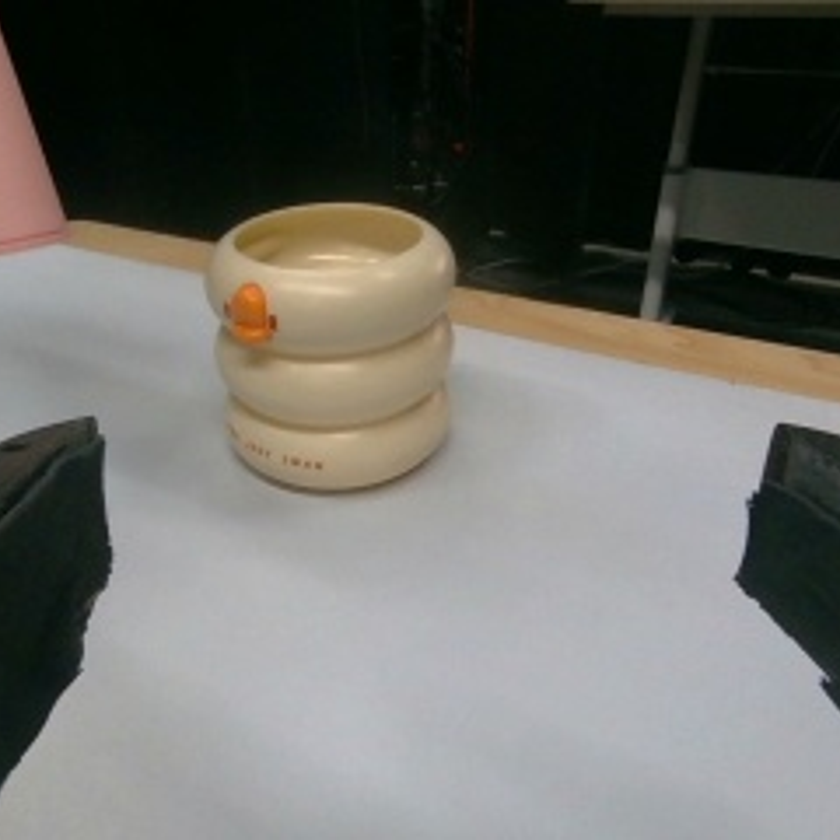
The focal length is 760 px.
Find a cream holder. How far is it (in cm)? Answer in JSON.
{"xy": [362, 327], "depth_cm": 28.2}
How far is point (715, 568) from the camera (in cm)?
27.6
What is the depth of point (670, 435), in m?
0.349
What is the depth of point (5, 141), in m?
0.216
